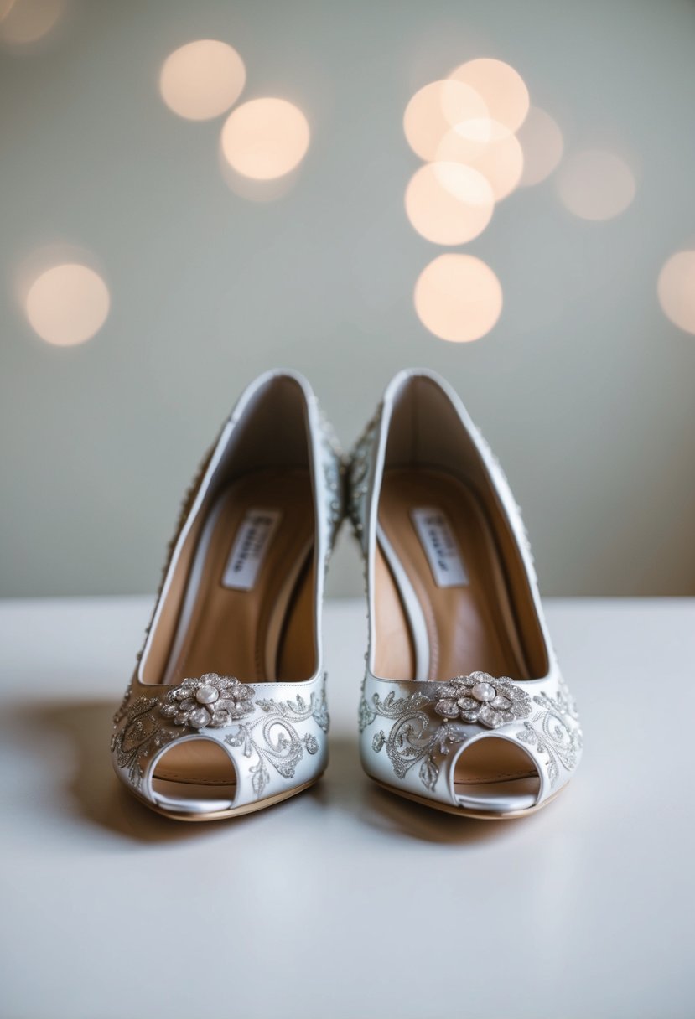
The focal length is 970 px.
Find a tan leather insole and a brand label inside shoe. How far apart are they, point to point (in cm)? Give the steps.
Tan leather insole: pixel (448, 609), depth ~ 38.1 cm
Brand label inside shoe: pixel (439, 546), depth ~ 40.0 cm
Gap in the image plane ~ 2.4 cm
Depth gap = 40.0 - 38.1 = 1.9 cm
Total distance = sqrt(gap in the image plane**2 + depth gap**2) = sqrt(2.4**2 + 1.9**2) = 3.1 cm
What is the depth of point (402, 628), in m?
0.373
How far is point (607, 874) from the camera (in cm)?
27.9
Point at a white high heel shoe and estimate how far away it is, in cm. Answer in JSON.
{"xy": [453, 618], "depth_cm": 37.7}
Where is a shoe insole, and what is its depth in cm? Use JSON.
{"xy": [246, 607], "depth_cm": 39.0}
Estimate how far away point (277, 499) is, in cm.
42.2
